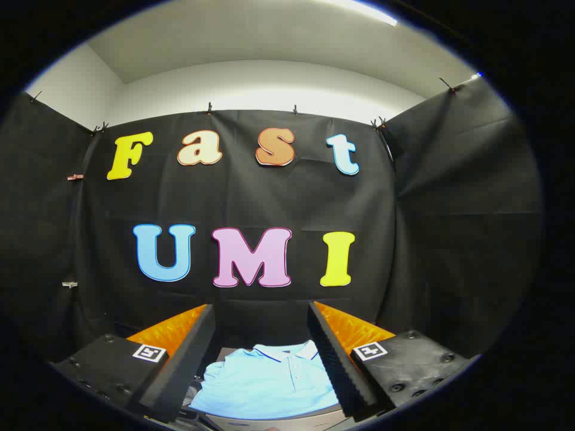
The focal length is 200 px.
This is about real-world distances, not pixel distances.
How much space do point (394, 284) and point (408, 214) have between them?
0.42 meters

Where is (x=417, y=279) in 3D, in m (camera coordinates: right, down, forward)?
(0.638, 0.336, 0.740)

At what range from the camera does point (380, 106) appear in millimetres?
1171

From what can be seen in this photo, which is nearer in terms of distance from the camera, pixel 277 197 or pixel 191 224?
pixel 191 224

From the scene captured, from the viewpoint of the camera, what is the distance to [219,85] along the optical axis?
3.297ft

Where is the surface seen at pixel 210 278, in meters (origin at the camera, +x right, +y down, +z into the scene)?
(-0.332, 0.318, 0.771)

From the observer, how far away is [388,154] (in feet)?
3.46

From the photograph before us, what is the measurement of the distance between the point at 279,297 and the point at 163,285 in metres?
0.54

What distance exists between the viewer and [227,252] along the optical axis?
808 mm

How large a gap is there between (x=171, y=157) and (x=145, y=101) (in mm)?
738

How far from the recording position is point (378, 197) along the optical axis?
976mm

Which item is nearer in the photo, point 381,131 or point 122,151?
point 122,151

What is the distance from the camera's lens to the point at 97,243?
0.65m

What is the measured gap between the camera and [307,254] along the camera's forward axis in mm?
868

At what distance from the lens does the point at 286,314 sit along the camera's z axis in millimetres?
795

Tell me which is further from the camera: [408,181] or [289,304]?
[408,181]

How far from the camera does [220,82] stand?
101.2cm

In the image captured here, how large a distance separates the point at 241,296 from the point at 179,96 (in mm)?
1459

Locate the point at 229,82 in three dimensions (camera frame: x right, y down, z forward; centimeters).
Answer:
(-36.3, -108.6, 102.4)

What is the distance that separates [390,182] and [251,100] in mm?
998

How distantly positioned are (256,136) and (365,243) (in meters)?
0.83
